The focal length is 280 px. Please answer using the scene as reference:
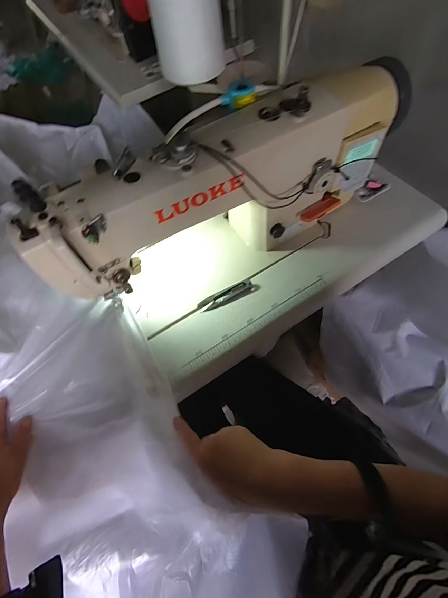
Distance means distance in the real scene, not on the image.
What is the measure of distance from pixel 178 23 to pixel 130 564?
38.96 inches

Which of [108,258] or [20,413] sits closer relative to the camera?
[108,258]

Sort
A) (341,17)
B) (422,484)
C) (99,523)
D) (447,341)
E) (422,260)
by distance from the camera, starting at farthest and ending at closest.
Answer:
(341,17) > (422,260) > (447,341) > (99,523) > (422,484)

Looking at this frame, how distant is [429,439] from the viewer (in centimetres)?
60.5

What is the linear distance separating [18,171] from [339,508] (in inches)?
42.18

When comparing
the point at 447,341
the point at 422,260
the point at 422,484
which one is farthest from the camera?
the point at 422,260

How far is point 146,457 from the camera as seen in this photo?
395mm

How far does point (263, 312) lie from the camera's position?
1.559 feet

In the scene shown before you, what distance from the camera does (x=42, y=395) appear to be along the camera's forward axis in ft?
1.399

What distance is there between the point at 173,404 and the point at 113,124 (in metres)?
1.256

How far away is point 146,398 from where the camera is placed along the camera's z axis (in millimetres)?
412

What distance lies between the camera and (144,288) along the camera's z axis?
20.58 inches

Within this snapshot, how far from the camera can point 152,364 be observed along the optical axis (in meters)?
0.439

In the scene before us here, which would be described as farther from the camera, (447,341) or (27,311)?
(447,341)

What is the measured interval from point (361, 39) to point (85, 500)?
119.7cm

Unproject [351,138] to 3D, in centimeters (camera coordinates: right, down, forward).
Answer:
(19.1, -24.1, 41.3)

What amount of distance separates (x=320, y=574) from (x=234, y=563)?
0.118 meters

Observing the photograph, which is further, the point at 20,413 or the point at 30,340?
the point at 30,340

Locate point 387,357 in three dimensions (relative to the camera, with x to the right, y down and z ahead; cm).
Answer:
(37.9, 13.6, 63.8)

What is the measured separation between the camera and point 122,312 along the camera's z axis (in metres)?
0.492

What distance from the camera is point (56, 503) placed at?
387 mm

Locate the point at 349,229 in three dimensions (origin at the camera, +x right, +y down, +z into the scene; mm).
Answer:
(254, -141, 557)

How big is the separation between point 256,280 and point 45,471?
0.430 metres
